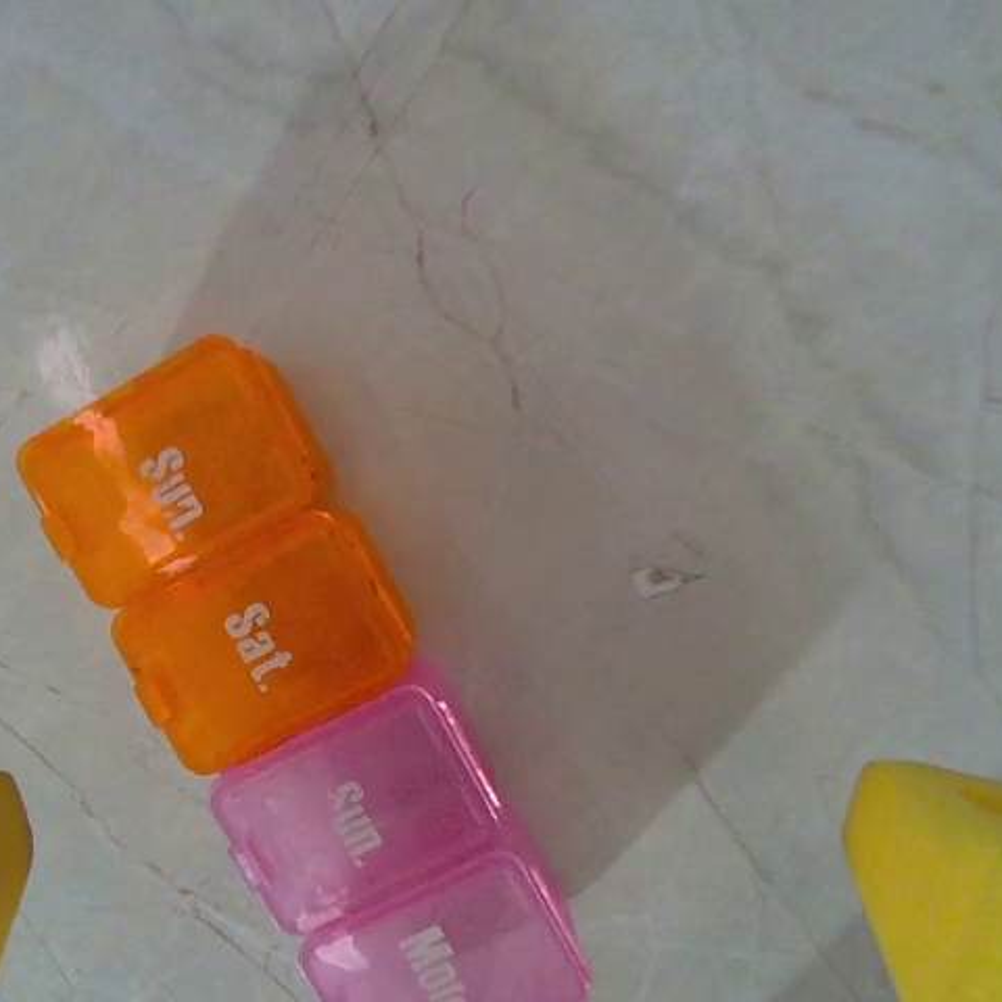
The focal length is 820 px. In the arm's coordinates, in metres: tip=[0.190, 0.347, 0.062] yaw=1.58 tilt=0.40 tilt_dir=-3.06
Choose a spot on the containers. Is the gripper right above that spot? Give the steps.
Containers: at (293, 689)
Where the gripper would land: (436, 722)
Gap right in the image ≈ -0.022 m
Gap up in the image ≈ 0.005 m
Image right, in the arm's axes = (cos(yaw), sin(yaw)) = (cos(1.58), sin(1.58)) = (-0.009, 1.000)
Image up, in the arm's axes = (-sin(yaw), cos(yaw)) = (-1.000, -0.009)
Move = gap right × image right + gap up × image up = -0.022 × (-0.009, 1.000) + 0.005 × (-1.000, -0.009) = (-0.005, -0.022) m
New position = tip + move = (0.190, 0.347) + (-0.005, -0.022) = (0.185, 0.325) m
Length of the move = √((-0.005)² + (-0.022)²) = 0.023 m
Lined up (within 0.02 m)? 0.023 ≥ 0.02, so no
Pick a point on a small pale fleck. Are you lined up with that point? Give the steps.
Small pale fleck: at (662, 579)
Where the gripper would land: (436, 722)
Gap right in the image ≈ 0.038 m
Gap up in the image ≈ 0.019 m
Image right, in the arm's axes = (cos(yaw), sin(yaw)) = (cos(1.58), sin(1.58)) = (-0.009, 1.000)
Image up, in the arm's axes = (-sin(yaw), cos(yaw)) = (-1.000, -0.009)
Move = gap right × image right + gap up × image up = 0.038 × (-0.009, 1.000) + 0.019 × (-1.000, -0.009) = (-0.019, 0.038) m
New position = tip + move = (0.190, 0.347) + (-0.019, 0.038) = (0.171, 0.385) m
Length of the move = √((-0.019)² + 0.038²) = 0.042 m
Lined up (within 0.02 m)? 0.042 ≥ 0.02, so no
